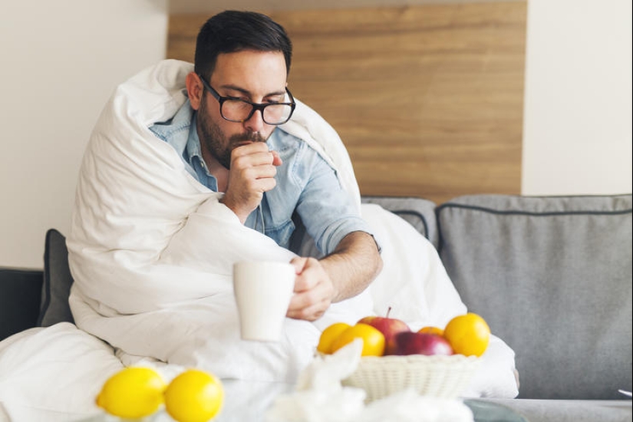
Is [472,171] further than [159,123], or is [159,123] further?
[472,171]

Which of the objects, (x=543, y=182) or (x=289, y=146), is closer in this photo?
(x=289, y=146)

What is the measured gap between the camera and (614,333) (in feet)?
6.04

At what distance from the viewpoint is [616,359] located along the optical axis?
183 cm

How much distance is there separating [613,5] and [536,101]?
1.22 feet

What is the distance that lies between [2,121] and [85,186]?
54cm

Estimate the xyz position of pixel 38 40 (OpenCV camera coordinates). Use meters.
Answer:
(-0.77, -0.48, 2.01)

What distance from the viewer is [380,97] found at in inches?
92.5

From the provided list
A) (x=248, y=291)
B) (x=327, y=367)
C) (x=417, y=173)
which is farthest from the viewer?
(x=417, y=173)

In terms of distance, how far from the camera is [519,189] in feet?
7.41

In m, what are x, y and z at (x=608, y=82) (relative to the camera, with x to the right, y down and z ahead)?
(0.90, -0.39, 2.22)

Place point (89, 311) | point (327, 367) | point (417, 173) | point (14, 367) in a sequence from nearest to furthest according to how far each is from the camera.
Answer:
point (327, 367)
point (14, 367)
point (89, 311)
point (417, 173)

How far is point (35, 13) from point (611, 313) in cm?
174

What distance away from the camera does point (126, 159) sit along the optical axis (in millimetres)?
1455

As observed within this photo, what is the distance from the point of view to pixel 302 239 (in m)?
1.70

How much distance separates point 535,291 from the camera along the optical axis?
74.8 inches

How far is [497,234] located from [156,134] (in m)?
0.95

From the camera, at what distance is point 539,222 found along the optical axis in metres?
1.96

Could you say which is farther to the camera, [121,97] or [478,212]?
[478,212]

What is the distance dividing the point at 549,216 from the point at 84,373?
4.24ft

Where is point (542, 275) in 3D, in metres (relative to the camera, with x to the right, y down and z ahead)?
(0.59, 0.17, 1.91)

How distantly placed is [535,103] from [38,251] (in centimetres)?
156

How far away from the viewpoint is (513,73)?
227 cm
